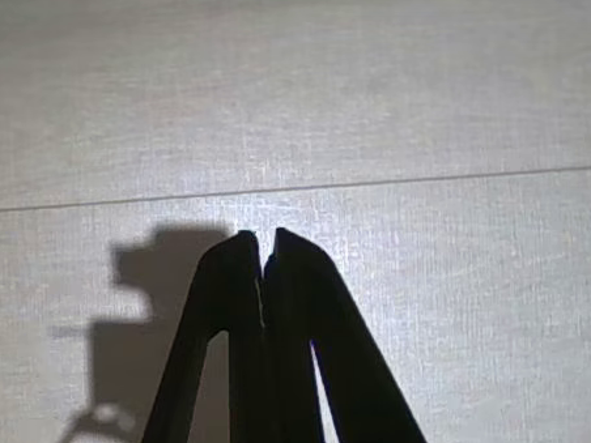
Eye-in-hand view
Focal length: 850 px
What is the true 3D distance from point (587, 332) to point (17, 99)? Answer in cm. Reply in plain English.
Close to 42.1 centimetres.
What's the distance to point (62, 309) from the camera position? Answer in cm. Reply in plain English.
Close to 57.3 centimetres.
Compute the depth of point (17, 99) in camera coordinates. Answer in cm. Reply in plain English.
The camera is 58.3 centimetres from point (17, 99).
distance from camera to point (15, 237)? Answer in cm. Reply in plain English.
Somewhere near 57.4 centimetres.
